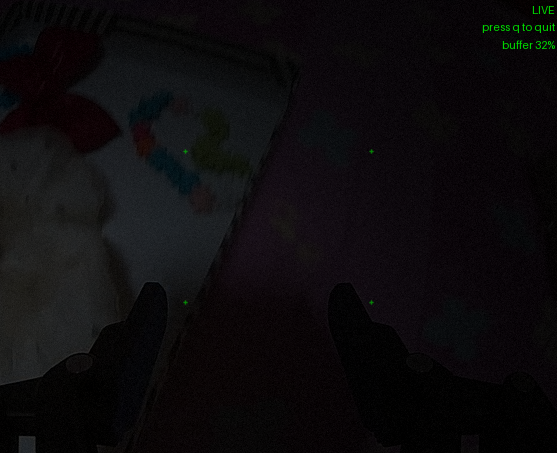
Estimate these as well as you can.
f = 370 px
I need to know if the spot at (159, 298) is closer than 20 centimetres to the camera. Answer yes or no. Yes
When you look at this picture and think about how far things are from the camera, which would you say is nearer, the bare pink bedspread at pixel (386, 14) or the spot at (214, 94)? The spot at (214, 94)
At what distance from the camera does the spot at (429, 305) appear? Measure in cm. 17.9 centimetres
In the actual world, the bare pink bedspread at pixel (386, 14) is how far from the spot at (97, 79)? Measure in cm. 27.9 centimetres
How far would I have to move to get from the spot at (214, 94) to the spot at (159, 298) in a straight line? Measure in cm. 14.7 centimetres
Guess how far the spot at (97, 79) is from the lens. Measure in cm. 20.3 centimetres
